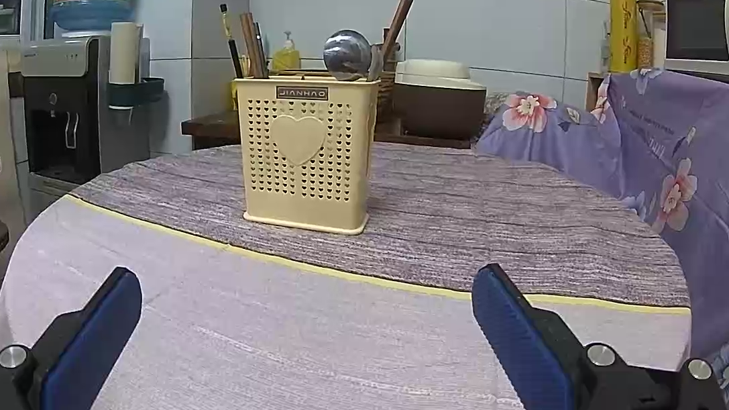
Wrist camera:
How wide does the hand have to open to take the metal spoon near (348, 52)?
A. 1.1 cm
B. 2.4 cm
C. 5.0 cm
C

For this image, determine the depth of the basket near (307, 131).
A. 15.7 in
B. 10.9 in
A

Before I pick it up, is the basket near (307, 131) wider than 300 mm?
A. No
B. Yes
A

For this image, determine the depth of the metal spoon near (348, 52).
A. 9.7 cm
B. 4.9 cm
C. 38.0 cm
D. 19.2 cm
C

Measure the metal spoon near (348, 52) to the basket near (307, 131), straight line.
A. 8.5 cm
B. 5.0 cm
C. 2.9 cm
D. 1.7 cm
A

